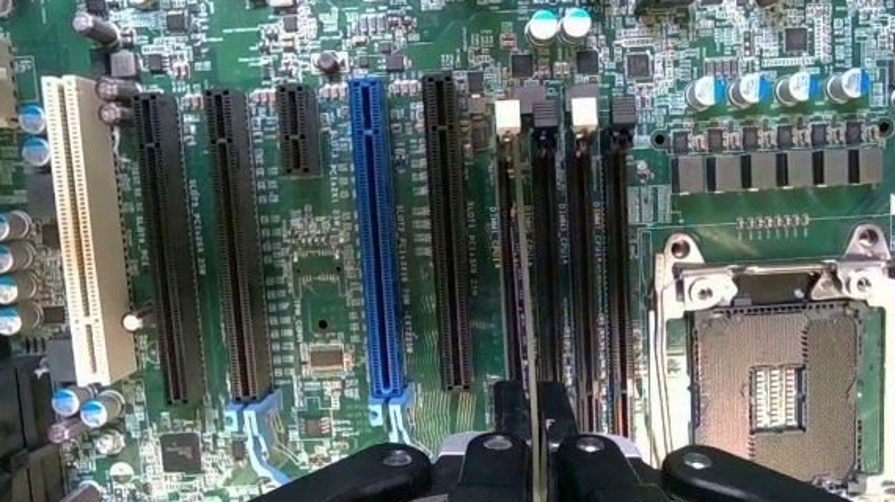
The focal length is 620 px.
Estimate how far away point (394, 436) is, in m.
0.173
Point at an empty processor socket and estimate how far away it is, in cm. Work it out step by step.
Pixel: (781, 385)
Edges: (697, 392), (854, 392)
Size in the image = 854 - 697 = 157 px
Physical size ≈ 4.8 cm
Depth = focal length × physical size / size in the image = 620 × 4.8 / 157 = 19.0 cm
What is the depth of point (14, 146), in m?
0.180
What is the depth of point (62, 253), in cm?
16.8
